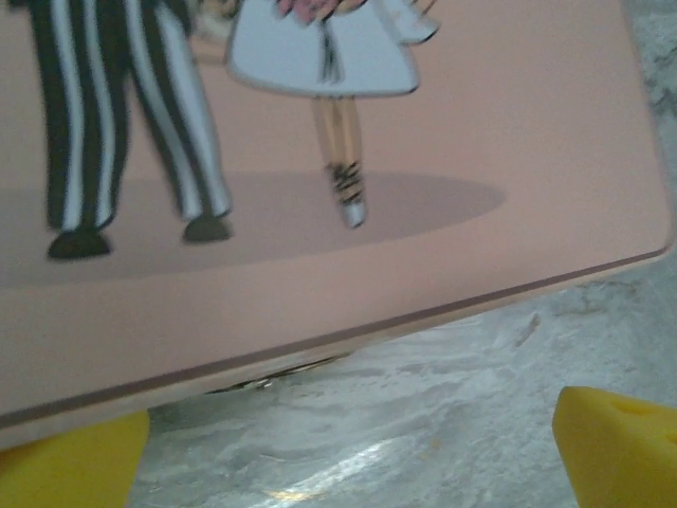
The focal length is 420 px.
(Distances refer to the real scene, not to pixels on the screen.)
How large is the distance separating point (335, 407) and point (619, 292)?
0.200 metres

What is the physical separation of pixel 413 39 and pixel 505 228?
0.041 metres

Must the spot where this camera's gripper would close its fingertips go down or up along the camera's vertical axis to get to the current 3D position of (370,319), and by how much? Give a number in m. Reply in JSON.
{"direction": "up", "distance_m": 0.025}

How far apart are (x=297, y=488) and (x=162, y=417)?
53 mm

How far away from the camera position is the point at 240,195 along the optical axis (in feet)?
0.197

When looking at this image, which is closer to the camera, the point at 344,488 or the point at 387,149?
the point at 387,149

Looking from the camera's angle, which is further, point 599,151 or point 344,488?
point 344,488

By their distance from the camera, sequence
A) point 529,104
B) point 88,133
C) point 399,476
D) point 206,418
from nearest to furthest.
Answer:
point 88,133 → point 529,104 → point 206,418 → point 399,476

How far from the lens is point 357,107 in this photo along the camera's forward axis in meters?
0.072

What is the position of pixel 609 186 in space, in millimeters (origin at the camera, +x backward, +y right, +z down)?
(-105, 68, -17)

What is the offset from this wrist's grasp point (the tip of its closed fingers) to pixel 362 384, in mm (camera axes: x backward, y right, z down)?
(-67, 6, 15)

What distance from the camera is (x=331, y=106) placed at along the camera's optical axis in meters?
0.069

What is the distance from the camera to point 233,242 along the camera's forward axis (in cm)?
5.9

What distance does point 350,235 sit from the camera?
0.068 meters

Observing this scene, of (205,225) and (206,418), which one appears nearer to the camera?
(205,225)

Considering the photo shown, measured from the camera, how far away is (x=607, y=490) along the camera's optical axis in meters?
0.075

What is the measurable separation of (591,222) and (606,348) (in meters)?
0.177

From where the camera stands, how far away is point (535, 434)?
20.0cm

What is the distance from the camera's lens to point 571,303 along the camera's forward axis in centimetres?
22.7

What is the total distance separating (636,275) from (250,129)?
28.6 centimetres

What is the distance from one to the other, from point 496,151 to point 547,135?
1.9cm

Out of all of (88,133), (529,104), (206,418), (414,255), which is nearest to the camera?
(88,133)

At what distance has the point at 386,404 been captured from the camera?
163 millimetres

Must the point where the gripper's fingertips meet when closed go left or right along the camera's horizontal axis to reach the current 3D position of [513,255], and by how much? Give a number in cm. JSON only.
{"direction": "right", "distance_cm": 3.3}

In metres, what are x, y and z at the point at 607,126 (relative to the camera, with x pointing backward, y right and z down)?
(-0.108, 0.070, -0.034)

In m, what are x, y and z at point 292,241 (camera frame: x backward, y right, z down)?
(-0.062, -0.008, -0.002)

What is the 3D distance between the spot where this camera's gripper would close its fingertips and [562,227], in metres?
0.063
